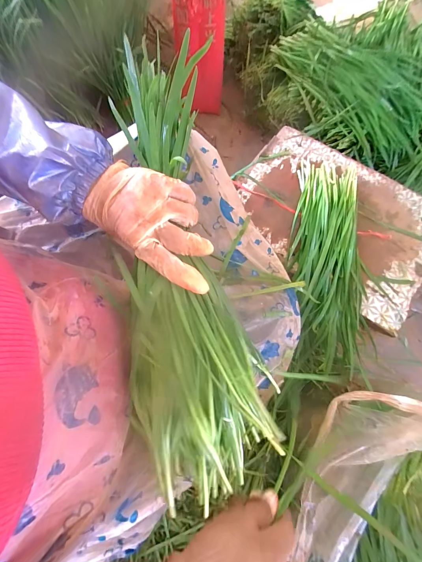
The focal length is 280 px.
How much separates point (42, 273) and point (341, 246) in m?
0.492

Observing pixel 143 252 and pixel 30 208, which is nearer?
pixel 143 252

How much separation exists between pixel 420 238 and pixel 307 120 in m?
0.458

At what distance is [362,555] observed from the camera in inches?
15.22

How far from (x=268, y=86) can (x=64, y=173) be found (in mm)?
817

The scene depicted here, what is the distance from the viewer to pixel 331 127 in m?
0.732

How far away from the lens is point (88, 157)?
0.856ft

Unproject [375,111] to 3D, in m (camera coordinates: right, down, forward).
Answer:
(0.417, -0.429, 0.709)

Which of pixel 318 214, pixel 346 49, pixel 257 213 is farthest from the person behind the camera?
pixel 346 49

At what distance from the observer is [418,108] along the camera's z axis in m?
0.734

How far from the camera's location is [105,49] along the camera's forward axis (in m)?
0.666

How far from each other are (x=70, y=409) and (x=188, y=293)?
140 millimetres

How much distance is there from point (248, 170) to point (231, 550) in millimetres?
622

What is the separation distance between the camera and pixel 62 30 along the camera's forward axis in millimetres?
621

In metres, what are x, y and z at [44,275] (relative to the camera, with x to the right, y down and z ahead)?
(-0.166, -0.005, 0.279)

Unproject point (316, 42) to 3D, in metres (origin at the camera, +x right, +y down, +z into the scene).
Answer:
(0.280, -0.636, 0.747)

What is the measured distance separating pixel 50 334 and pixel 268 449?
0.518 meters

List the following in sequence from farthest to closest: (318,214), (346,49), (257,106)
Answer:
1. (257,106)
2. (346,49)
3. (318,214)

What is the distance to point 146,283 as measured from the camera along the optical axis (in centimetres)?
26.8

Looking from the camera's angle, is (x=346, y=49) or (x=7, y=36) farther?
(x=346, y=49)

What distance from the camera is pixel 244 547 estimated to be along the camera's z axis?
9.97 inches

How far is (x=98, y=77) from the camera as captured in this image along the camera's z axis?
717 mm

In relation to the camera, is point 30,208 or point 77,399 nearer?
point 77,399
